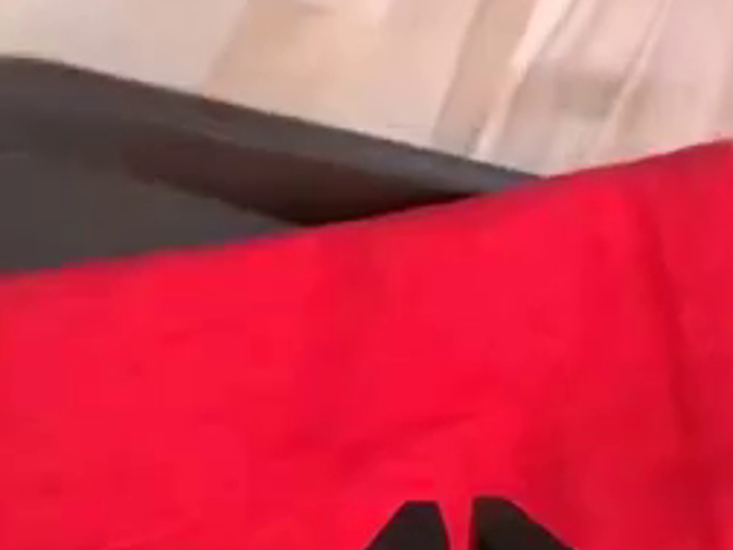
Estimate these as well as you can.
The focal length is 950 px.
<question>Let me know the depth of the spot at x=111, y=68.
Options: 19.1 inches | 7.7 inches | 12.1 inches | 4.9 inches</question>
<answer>12.1 inches</answer>
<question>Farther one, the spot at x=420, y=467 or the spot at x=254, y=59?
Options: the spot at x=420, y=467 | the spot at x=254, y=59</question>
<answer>the spot at x=254, y=59</answer>
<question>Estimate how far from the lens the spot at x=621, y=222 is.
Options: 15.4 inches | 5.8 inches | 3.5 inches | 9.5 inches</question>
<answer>9.5 inches</answer>
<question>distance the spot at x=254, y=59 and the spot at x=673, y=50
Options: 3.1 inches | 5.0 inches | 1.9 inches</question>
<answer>5.0 inches</answer>
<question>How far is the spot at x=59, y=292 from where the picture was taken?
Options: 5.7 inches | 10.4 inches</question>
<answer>10.4 inches</answer>
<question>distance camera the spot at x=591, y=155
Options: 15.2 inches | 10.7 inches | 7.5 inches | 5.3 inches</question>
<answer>10.7 inches</answer>
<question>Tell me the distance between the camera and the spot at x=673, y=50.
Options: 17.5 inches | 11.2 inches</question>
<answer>11.2 inches</answer>
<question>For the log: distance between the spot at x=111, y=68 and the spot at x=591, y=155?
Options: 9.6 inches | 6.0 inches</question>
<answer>6.0 inches</answer>
